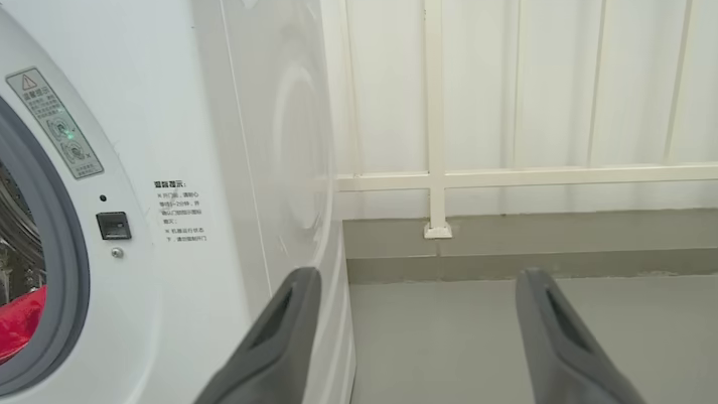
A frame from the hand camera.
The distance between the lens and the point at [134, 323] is 424 millimeters.
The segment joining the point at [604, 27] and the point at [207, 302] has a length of 1202 millimeters.
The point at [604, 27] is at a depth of 1203 millimeters.
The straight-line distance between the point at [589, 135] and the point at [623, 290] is 414 millimeters.
